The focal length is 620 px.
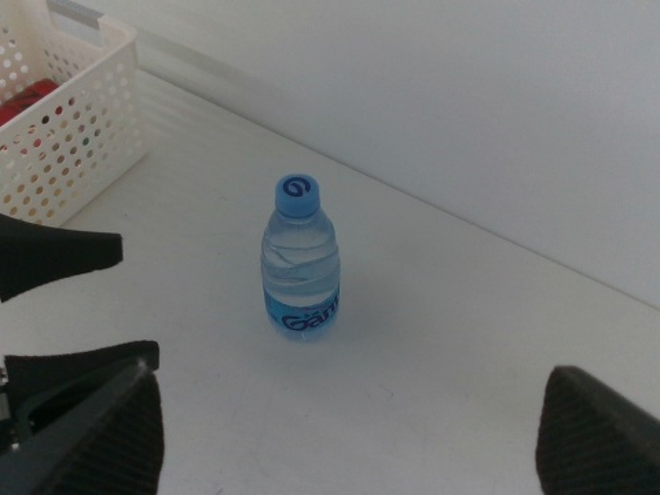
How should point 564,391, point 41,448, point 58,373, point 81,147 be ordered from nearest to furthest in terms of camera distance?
point 41,448, point 564,391, point 58,373, point 81,147

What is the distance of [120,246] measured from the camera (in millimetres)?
347

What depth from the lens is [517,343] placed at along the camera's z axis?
555mm

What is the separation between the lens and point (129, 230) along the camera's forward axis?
0.621 m

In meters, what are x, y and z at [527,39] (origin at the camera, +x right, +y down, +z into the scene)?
(0.150, -0.159, 0.482)

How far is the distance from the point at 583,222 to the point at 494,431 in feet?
0.673

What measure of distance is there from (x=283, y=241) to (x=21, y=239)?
0.190 m

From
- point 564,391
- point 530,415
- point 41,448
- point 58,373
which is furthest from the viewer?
point 530,415

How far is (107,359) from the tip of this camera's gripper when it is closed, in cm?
19.6

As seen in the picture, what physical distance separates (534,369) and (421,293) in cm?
11.7

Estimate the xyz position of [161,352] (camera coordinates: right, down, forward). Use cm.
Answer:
(-14.6, 9.1, 53.3)

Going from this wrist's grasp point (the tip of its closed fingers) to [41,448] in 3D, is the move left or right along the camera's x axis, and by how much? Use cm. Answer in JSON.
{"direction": "left", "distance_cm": 4.3}

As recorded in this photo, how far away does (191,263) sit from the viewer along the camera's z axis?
0.599m

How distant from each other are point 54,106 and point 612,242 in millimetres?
504

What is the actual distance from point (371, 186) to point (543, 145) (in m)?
0.196

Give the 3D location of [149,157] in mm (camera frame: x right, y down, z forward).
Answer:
(-203, -101, 692)

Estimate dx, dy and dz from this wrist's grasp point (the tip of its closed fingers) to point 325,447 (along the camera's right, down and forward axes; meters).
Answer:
(-0.007, 0.124, 0.368)

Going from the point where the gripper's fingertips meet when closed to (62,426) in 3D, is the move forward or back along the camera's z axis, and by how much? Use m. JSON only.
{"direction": "back", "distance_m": 0.028}

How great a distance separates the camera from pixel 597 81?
1.556 feet

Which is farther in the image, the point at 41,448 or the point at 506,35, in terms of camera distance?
the point at 506,35

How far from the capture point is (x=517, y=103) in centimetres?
52.4

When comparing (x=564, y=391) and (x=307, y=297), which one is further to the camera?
(x=307, y=297)

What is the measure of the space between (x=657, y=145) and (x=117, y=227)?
0.487 meters

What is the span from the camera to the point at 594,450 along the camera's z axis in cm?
9.8

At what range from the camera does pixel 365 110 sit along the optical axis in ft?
2.053

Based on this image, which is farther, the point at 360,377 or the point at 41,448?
the point at 360,377

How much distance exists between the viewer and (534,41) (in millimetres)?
480
